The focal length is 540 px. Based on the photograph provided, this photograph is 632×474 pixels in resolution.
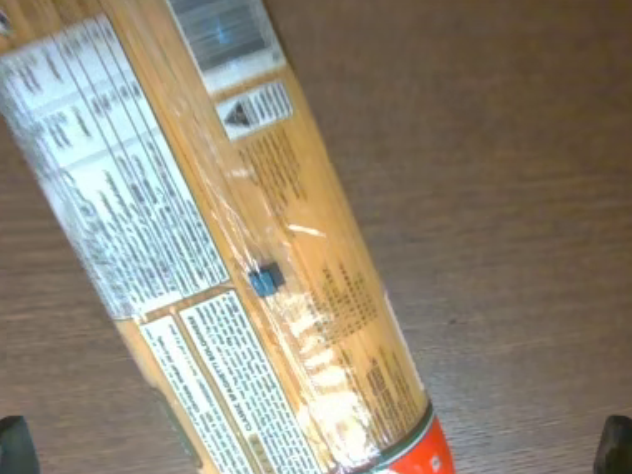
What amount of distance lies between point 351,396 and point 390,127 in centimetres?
9.7

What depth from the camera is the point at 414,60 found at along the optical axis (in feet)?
0.645

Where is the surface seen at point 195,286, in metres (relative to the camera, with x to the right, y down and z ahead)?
(-0.036, 0.015, 0.163)

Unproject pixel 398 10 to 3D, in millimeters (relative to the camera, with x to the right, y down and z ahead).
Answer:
(29, -80, 193)

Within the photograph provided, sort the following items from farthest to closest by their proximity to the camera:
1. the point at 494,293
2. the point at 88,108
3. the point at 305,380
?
the point at 494,293 → the point at 305,380 → the point at 88,108

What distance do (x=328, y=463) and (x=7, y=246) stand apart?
129 millimetres

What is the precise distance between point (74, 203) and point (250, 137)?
0.180ft

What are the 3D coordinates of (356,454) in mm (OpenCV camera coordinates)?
(14, 74, 181)

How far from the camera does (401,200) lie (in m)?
0.204

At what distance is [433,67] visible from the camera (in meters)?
0.199

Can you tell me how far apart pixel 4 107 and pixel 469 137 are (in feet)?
0.511

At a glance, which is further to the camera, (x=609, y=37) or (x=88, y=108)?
(x=609, y=37)

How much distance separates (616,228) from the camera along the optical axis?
0.739 ft

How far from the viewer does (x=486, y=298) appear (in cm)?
21.8

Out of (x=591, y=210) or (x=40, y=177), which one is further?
(x=591, y=210)

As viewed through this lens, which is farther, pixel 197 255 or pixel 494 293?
pixel 494 293

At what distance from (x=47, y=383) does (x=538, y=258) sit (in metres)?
0.192

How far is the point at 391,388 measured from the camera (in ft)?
0.607

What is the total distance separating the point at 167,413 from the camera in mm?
178

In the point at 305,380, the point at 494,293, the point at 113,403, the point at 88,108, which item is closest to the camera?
the point at 88,108

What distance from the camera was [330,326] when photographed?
174 mm

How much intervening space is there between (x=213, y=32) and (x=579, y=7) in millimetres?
144

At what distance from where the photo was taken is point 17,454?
0.275 feet
